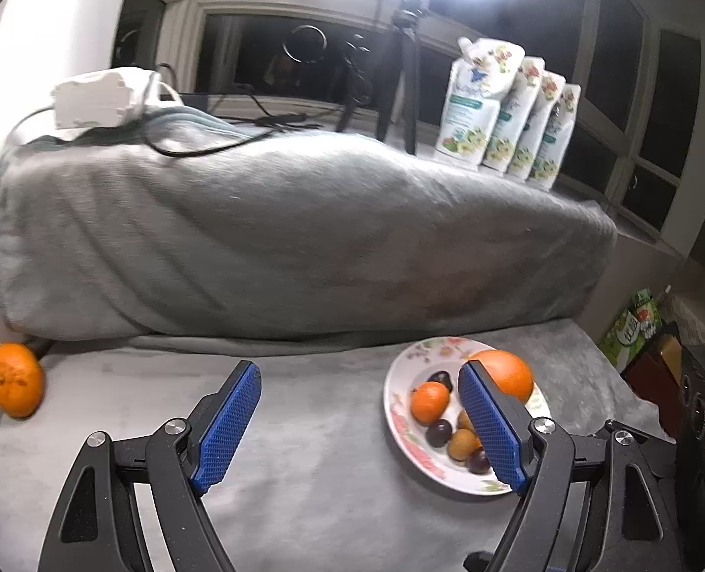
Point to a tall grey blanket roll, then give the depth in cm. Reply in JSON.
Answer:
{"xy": [292, 231], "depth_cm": 22.1}

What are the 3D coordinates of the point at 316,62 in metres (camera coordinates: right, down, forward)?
(-0.148, -0.883, 0.958)

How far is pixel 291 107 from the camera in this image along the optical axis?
2.755 ft

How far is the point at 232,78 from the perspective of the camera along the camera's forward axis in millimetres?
833

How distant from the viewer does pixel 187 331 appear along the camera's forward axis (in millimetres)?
268

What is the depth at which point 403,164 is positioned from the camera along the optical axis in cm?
23.6

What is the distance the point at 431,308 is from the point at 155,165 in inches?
11.41

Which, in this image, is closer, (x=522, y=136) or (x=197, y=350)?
(x=197, y=350)

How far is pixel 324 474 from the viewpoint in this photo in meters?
0.205

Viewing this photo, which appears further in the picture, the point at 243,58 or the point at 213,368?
the point at 243,58

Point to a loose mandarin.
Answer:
(17,380)

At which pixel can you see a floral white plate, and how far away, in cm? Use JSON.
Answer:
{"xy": [397, 421], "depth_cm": 22.9}

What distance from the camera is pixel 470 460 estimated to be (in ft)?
0.682

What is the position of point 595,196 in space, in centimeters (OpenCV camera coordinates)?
(150.7, -55.1, 137.5)

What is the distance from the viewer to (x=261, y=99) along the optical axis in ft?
2.625

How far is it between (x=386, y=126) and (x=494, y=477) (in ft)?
1.352

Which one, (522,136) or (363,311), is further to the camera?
(522,136)

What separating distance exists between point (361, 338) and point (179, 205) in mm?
226

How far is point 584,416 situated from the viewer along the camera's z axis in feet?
0.890

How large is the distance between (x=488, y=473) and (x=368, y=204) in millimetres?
247
